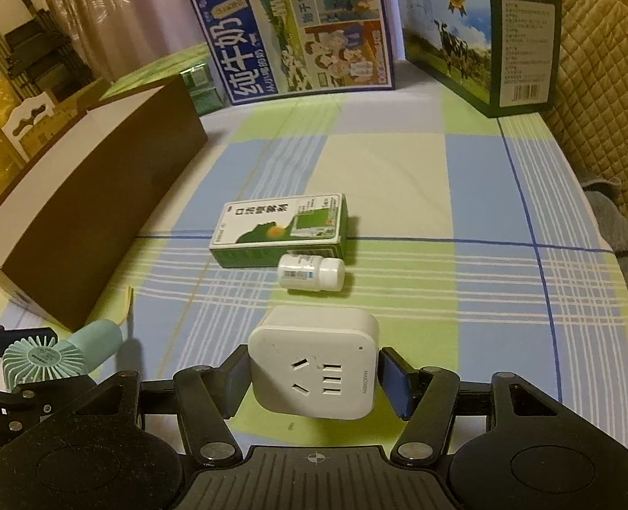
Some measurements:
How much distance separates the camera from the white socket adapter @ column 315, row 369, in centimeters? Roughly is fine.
Looks like 12 cm.
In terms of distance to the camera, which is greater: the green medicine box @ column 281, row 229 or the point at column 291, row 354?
The farther one is the green medicine box @ column 281, row 229.
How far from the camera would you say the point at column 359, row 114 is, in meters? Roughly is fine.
0.43 m from the camera.
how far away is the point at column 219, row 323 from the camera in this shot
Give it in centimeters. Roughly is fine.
The point at column 219, row 323 sits about 27 cm away.
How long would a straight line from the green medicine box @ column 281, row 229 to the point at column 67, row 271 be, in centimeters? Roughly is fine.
I'd say 22 cm.
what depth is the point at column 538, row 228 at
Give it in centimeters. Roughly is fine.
26 cm, roughly.
